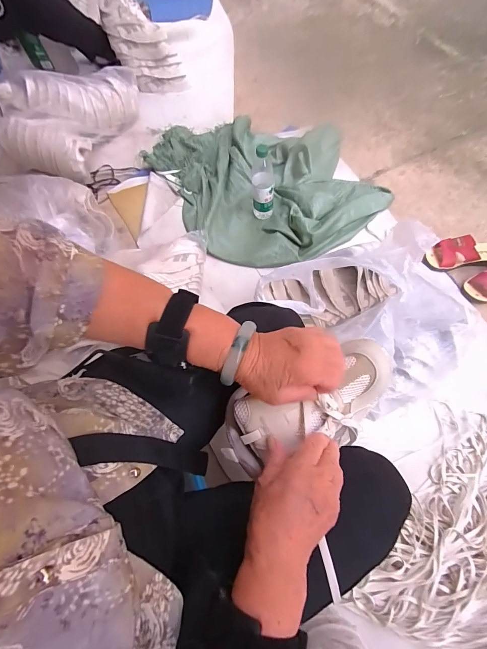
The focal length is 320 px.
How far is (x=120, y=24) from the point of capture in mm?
1189

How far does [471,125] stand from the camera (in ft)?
4.04

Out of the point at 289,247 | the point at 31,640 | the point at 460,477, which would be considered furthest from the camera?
the point at 289,247

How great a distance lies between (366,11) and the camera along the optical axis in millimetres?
1584

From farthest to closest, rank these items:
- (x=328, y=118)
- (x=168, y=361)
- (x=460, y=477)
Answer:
(x=328, y=118) → (x=460, y=477) → (x=168, y=361)

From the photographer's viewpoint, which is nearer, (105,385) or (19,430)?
(19,430)

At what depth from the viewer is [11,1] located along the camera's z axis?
1.15m

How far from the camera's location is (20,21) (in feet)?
3.95

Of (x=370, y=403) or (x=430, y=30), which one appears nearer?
(x=370, y=403)

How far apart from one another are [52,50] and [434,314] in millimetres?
1625

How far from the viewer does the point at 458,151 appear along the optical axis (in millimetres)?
1169

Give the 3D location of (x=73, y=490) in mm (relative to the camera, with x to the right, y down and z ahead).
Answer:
(-114, 113, 212)

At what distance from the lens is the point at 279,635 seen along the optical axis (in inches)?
8.20

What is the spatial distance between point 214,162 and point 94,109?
43.0 centimetres

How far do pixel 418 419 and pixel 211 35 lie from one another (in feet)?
5.54

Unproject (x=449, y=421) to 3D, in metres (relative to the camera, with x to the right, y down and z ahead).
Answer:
(0.508, 0.241, 0.744)

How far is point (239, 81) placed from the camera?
4.744ft

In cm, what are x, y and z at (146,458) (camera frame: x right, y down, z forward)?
(-9.6, 13.5, 31.3)

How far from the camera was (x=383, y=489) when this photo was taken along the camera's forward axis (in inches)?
13.85

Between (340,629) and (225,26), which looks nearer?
(340,629)

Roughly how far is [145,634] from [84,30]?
5.795 feet

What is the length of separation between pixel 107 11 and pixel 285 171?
815mm

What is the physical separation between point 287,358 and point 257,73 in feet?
5.27
